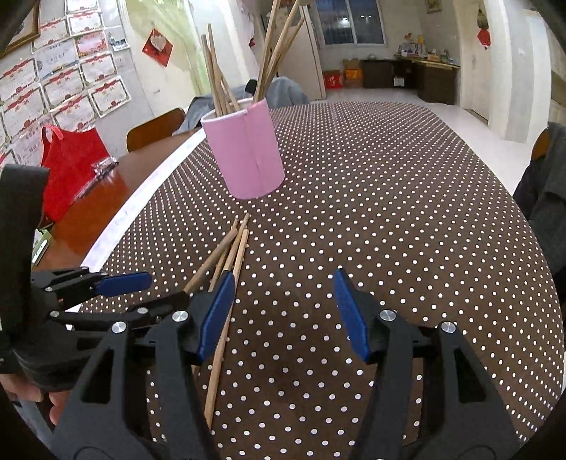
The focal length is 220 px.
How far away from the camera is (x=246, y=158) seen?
23.8 cm

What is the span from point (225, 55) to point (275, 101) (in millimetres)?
1799

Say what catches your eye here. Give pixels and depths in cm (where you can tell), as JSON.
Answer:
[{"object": "red bag", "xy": [70, 163]}, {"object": "brown dotted tablecloth", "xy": [388, 198], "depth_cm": 22.7}, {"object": "wooden chair", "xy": [156, 127], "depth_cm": 84.4}]

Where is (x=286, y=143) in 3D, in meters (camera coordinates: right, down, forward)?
(0.009, -0.142, 0.381)

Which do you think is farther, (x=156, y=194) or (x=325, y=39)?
(x=325, y=39)

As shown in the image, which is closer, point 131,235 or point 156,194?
point 131,235

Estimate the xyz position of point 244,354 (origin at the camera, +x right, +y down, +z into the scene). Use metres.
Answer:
(-0.028, 0.098, 0.140)

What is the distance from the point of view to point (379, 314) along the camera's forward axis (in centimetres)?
7.5

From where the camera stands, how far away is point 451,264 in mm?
150

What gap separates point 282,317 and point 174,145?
0.600 meters

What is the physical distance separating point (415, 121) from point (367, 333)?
1.557 ft

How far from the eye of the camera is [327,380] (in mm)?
116

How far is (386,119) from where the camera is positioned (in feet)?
1.293

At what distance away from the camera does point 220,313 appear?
0.090 m

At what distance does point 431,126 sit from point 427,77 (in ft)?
10.563

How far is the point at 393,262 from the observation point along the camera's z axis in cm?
17.0

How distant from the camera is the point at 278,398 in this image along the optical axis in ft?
0.366

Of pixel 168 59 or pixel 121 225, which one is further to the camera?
pixel 168 59
